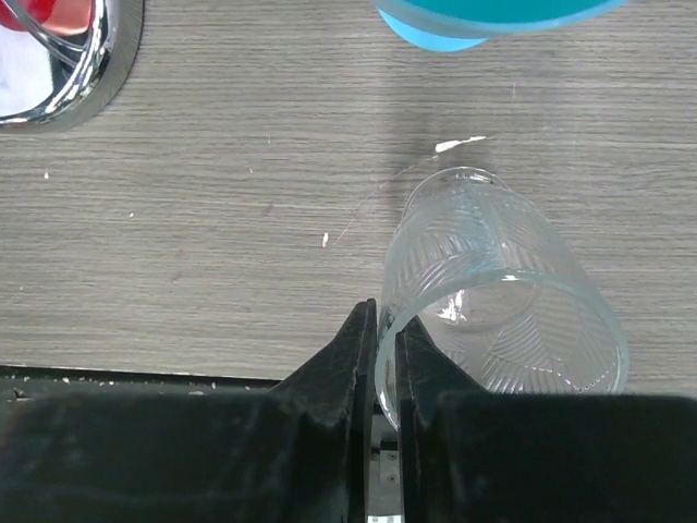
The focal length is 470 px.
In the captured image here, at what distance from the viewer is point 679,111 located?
217 millimetres

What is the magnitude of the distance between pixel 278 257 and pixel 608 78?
0.647 ft

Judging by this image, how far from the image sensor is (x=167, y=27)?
24.1cm

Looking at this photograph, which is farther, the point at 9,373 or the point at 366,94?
the point at 9,373

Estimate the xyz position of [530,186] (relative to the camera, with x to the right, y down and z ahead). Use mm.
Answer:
(97, -40, 241)

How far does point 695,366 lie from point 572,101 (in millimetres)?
179

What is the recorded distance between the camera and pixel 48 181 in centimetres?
28.1

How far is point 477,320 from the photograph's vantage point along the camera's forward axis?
17.2cm

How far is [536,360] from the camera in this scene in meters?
0.152

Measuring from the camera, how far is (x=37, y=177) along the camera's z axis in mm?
281

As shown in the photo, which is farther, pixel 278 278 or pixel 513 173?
pixel 278 278

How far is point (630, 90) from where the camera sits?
0.218 meters

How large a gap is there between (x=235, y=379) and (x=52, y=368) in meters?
0.124

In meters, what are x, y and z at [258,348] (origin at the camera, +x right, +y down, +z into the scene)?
(-0.055, 0.054, 0.302)

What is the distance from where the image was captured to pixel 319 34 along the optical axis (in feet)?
0.758

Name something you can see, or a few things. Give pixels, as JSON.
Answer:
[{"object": "clear patterned glass", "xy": [497, 294]}]

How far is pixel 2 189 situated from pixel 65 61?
98mm

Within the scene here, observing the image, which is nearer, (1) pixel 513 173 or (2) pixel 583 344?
(2) pixel 583 344
